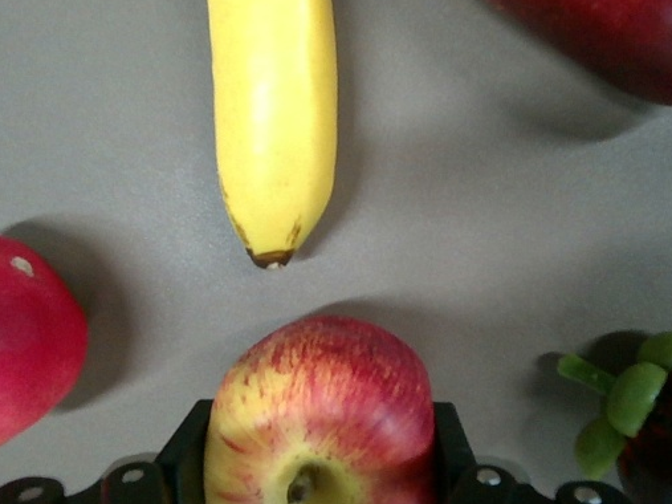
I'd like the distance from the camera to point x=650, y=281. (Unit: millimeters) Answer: 170mm or so.
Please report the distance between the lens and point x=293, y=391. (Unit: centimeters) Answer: I'd estimate 13cm.
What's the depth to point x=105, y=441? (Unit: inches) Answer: Approximately 8in.
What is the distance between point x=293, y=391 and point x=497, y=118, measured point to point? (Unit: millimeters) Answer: Around 110mm, point to point.
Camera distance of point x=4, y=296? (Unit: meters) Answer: Estimated at 0.16m.
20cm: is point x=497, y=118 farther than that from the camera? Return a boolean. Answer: false
